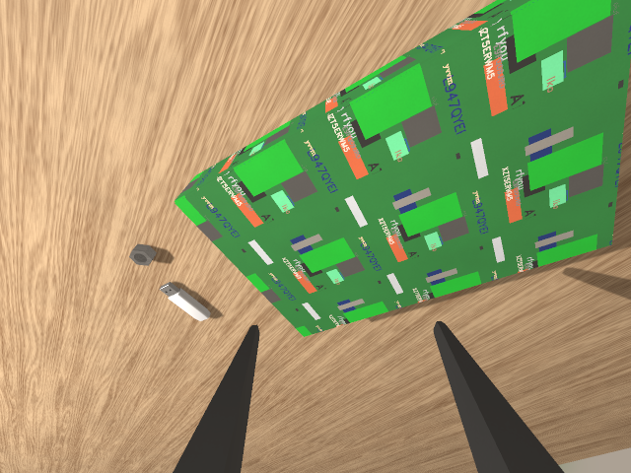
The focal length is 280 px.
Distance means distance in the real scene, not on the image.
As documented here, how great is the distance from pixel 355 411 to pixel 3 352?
46.5 centimetres

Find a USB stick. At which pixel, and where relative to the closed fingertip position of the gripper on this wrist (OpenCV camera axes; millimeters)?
[185, 302], offset (-135, 25, 152)

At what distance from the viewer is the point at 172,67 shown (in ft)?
0.513

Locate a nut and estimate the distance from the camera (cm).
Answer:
(140, 257), 23.9 cm

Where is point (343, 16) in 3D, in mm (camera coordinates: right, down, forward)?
(14, -110, 141)

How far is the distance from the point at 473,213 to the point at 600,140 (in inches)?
2.54

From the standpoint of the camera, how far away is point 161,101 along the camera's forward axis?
0.548ft

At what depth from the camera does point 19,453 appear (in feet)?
1.950

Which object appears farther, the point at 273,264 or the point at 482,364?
the point at 482,364

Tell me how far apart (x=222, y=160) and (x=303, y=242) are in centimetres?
7.7

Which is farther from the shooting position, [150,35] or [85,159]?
[85,159]

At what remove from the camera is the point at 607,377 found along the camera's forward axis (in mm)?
346

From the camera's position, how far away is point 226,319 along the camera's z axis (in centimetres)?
29.5

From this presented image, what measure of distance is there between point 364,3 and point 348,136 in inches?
2.53

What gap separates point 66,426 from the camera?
1.610 ft

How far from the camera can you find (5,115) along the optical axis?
175 mm

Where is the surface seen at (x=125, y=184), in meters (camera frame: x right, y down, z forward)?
(-0.136, -0.037, 0.202)

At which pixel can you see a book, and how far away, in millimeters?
(433, 168), 150 millimeters

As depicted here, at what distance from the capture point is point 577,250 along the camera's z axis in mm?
182

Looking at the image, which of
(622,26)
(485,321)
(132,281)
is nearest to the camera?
(622,26)
